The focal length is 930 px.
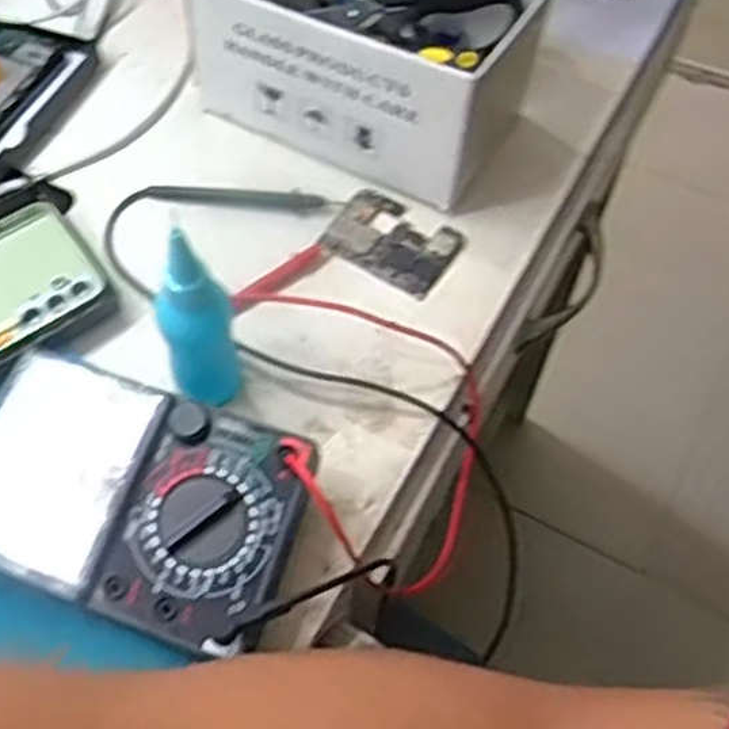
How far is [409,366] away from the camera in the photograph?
48.5 centimetres

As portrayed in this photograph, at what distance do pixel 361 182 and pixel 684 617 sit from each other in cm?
81.8

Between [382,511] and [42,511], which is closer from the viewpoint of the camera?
[42,511]

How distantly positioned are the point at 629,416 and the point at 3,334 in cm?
123.5

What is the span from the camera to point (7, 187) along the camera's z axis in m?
0.530

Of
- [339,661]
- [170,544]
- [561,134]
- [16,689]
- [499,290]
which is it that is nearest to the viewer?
[16,689]

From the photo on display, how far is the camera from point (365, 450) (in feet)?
1.518

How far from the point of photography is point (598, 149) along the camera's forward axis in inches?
22.95

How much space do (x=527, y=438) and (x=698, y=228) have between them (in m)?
0.410

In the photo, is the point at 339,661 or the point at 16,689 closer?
the point at 16,689

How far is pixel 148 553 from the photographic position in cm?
39.4

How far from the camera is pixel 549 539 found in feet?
3.922

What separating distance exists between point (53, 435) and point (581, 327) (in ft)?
3.905

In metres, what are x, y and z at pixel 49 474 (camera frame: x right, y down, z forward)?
(-0.141, 0.050, 0.408)

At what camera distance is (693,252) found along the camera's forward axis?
141.4 cm

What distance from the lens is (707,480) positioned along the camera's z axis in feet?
5.067

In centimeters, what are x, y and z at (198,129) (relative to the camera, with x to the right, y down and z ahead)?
(-10.5, -15.0, 57.3)

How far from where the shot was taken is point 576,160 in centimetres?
56.1

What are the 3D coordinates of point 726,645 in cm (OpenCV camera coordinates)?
(38.9, 30.3, 116.3)

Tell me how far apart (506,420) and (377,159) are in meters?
0.799

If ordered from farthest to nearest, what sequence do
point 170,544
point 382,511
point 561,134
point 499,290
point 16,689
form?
point 561,134
point 499,290
point 382,511
point 170,544
point 16,689

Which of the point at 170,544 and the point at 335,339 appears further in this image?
the point at 335,339

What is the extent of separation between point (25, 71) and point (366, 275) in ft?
0.870
